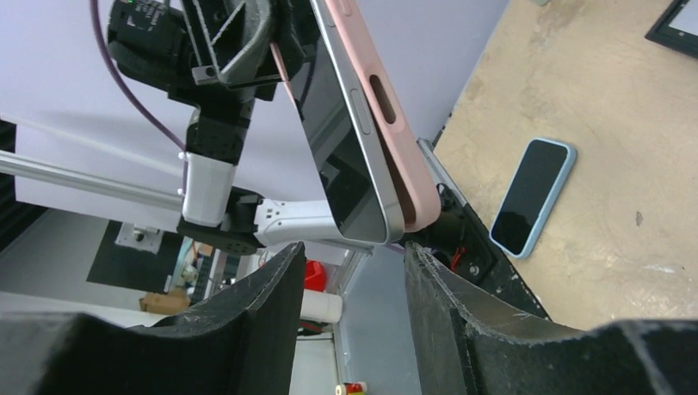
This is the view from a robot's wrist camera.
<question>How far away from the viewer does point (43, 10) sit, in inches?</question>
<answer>approx. 27.6 inches</answer>
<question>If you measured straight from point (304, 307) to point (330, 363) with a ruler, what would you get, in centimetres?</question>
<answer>approx. 228.7 centimetres</answer>
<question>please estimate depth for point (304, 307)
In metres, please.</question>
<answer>approx. 0.970 metres</answer>
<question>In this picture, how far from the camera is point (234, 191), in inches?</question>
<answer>approx. 23.6 inches</answer>
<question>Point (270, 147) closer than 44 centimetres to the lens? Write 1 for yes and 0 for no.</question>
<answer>0</answer>
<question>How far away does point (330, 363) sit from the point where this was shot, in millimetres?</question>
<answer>approx. 2998 millimetres</answer>
